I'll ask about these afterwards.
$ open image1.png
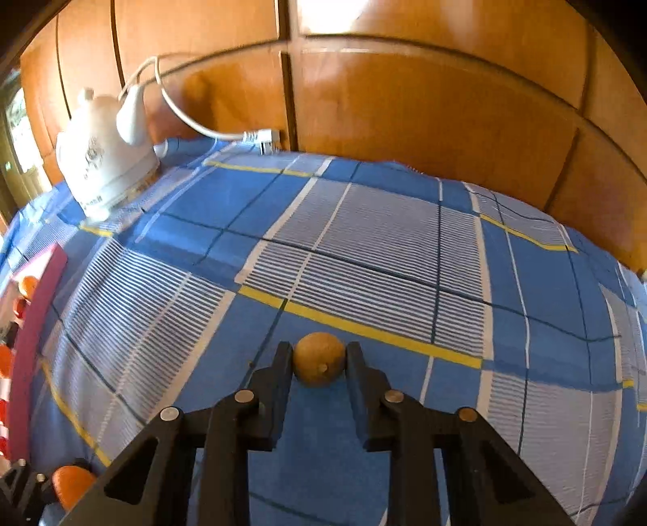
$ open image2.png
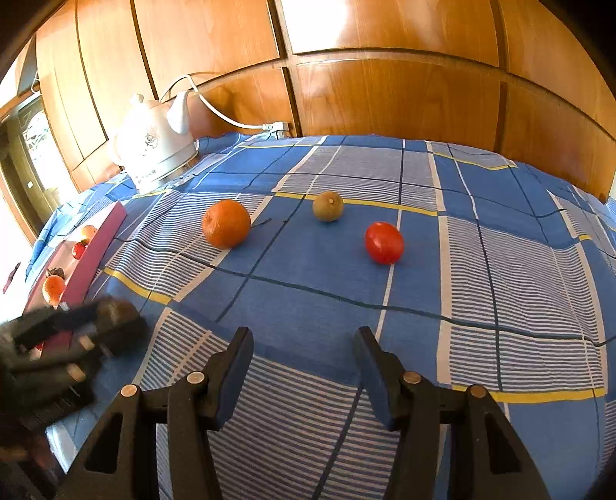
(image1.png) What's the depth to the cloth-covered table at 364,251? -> The camera is separated from the cloth-covered table at 364,251 by 180 mm.
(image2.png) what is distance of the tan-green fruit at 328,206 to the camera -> Looking through the camera, the tan-green fruit at 328,206 is about 186 mm away.
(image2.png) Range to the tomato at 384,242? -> The tomato at 384,242 is at a depth of 147 mm.
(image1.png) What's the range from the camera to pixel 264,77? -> The depth of pixel 264,77 is 242 mm.
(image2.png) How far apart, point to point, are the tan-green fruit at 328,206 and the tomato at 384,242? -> The actual distance between the tan-green fruit at 328,206 and the tomato at 384,242 is close to 61 mm.
